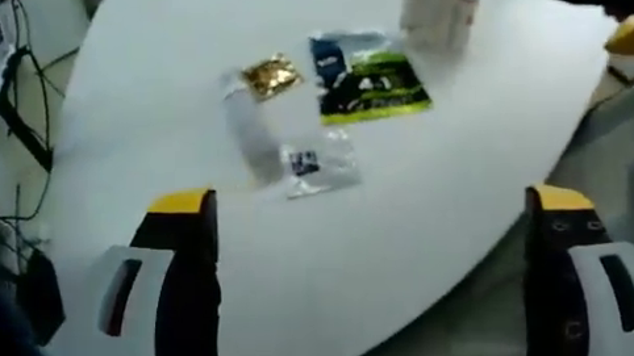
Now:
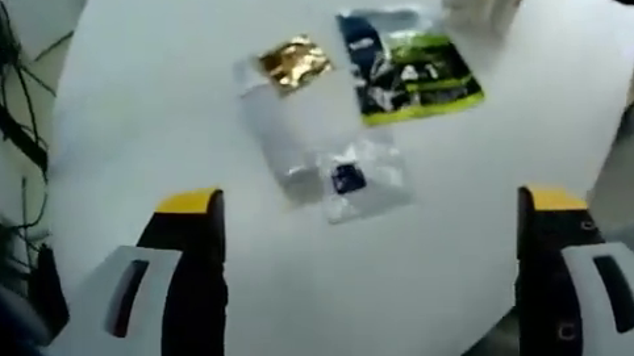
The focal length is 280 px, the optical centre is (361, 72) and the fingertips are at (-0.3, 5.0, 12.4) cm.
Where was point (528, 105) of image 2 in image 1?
[475, 111]
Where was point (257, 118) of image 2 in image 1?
[235, 115]
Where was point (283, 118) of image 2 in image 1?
[257, 119]
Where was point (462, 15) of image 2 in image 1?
[418, 35]
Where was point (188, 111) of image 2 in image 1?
[181, 114]
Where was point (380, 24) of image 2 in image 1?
[346, 44]
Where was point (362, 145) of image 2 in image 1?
[320, 139]
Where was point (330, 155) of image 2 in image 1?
[292, 146]
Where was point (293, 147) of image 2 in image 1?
[264, 141]
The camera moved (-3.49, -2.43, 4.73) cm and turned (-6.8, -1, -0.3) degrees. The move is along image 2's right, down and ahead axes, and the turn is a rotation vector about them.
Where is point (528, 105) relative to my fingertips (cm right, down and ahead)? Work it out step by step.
Match in image 1: (475, 111)
Lens distortion: too large to triangulate
Depth by eye: about 24.4 cm
Right of the camera: about 16.7 cm
Down from the camera: about 3.3 cm
Offset = (right, down, depth) - fingertips = (16.7, 3.3, 24.4) - (-0.3, 5.0, 12.4) = (17.0, -1.7, 12.0) cm
Between the fingers? no
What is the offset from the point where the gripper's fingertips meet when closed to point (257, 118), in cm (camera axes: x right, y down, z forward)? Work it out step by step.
Match in image 1: (235, 115)
Lens distortion: small
Corrected for the turn = (235, 115) rotated by (6.8, 1, 0.3) degrees = (242, 81)
Parallax in y = 81 - 118 = -37 px
Pixels from centre = 81 - 72 = 9 px
Depth = (focal length * move down - pixels from centre * move ahead) / parallax = (280 * (-2.43) - 9 * 4.73) / (-37) = (-680.4 - 42.57) / (-37) = -722.97 / (-37) = 19.5 cm
Right of the camera: about -7.7 cm
Down from the camera: about 3.4 cm
Offset = (right, down, depth) - fingertips = (-7.7, 3.4, 19.5) - (-0.3, 5.0, 12.4) = (-7.4, -1.6, 7.1) cm
Between the fingers? no
